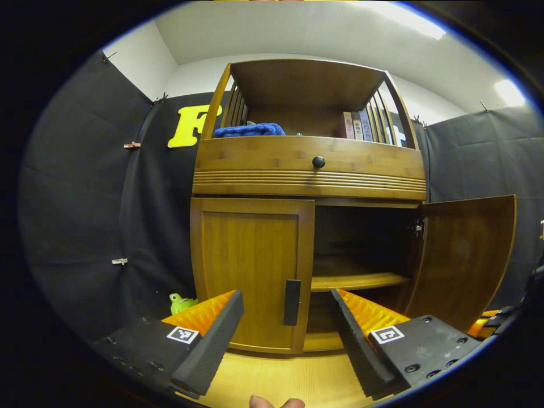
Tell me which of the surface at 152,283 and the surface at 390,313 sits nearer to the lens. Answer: The surface at 390,313
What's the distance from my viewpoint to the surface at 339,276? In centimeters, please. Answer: ~42.1 centimeters
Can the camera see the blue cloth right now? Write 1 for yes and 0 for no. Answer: 1
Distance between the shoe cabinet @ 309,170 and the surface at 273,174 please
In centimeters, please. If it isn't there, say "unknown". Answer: ~7.6 centimeters
